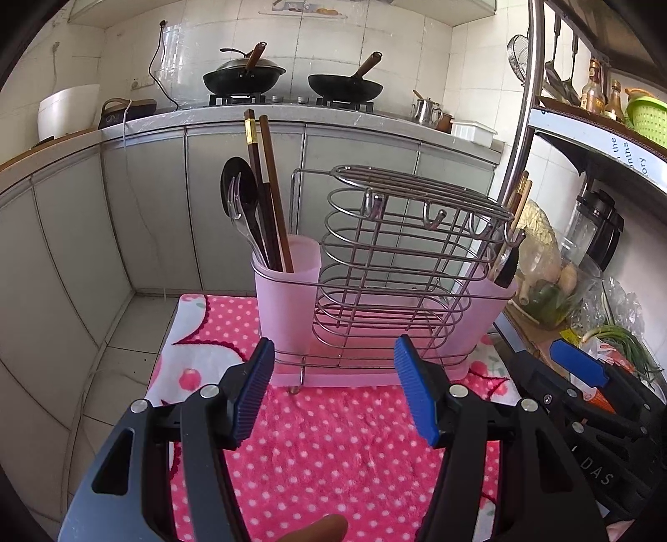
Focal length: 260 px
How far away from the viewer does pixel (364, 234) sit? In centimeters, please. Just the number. 94.2
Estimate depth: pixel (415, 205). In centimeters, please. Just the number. 90.5
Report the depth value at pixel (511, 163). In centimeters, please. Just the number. 37.9
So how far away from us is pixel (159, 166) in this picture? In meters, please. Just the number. 0.660
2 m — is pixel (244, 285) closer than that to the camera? yep
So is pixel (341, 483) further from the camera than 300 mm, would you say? nope
